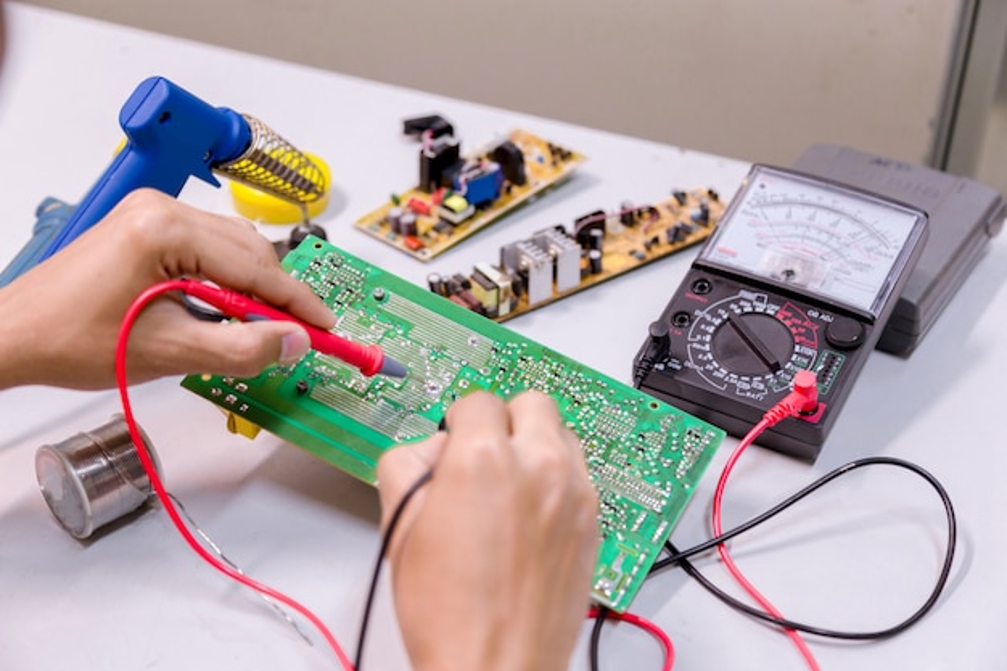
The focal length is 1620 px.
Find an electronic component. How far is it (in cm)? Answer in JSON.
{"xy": [454, 369], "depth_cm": 82.7}
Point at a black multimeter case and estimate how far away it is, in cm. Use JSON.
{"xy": [946, 234], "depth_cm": 92.4}
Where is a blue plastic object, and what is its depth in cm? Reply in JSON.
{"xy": [160, 152], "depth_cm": 85.1}
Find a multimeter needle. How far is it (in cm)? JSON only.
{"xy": [317, 335], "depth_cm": 77.7}
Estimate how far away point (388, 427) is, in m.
0.803
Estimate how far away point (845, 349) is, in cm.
84.7
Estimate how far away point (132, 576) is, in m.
0.781
